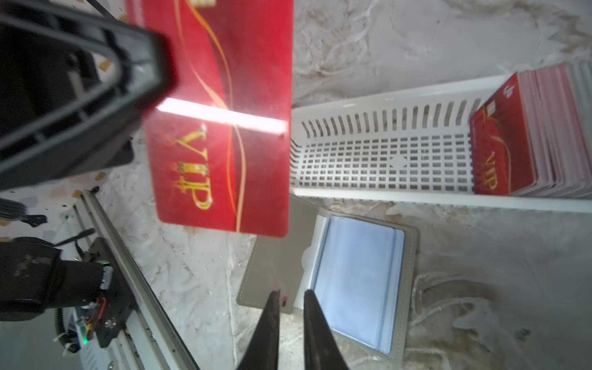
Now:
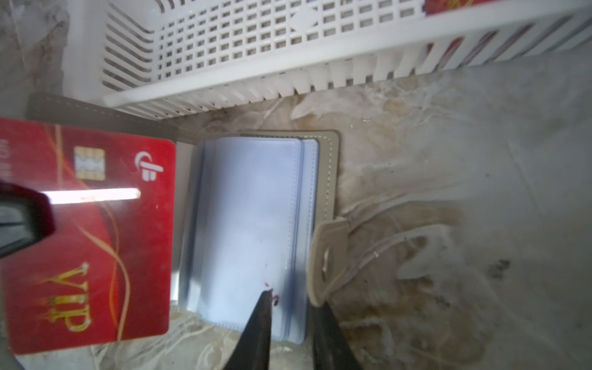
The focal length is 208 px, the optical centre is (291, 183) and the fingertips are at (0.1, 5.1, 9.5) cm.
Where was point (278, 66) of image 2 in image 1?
[381, 197]
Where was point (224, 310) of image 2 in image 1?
[337, 321]
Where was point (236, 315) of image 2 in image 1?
[346, 326]
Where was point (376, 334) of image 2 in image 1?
[438, 360]
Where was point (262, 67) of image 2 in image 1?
[371, 195]
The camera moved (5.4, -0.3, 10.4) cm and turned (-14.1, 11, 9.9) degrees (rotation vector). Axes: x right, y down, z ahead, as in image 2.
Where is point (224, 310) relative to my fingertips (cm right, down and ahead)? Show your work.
Match in image 1: (337, 321)
Lens distortion: small
Corrected for the turn = (337, 321) rotated by (14.1, -11, -9.9) degrees = (309, 249)
Parallax in x = 309 - 224 = 85 px
Pixels from centre = 309 - 291 = 18 px
Depth = (focal length * move right - pixels from centre * move ahead) / parallax = (208 * 5.4 - 18 * 10.4) / 85 = (1123.2 - 187.2) / 85 = 936 / 85 = 11.0 cm
Right of the camera: about -3.6 cm
Down from the camera: about 6.3 cm
From the fingertips = (right, down, depth) - fingertips = (-3.6, 6.3, 11.0) - (0.1, 5.1, 9.5) = (-3.7, 1.2, 1.5) cm
Between the fingers? maybe
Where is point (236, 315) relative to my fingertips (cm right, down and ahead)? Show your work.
Match in image 1: (346, 326)
Lens distortion: small
Corrected for the turn = (346, 326) rotated by (14.1, -11, -9.9) degrees = (317, 251)
Parallax in x = 317 - 236 = 81 px
Pixels from centre = 317 - 291 = 26 px
Depth = (focal length * move right - pixels from centre * move ahead) / parallax = (208 * 5.4 - 26 * 10.4) / 81 = (1123.2 - 270.4) / 81 = 852.8 / 81 = 10.5 cm
Right of the camera: about -2.8 cm
Down from the camera: about 6.2 cm
From the fingertips = (right, down, depth) - fingertips = (-2.8, 6.2, 10.5) - (0.1, 5.1, 9.5) = (-2.9, 1.1, 1.0) cm
Between the fingers? maybe
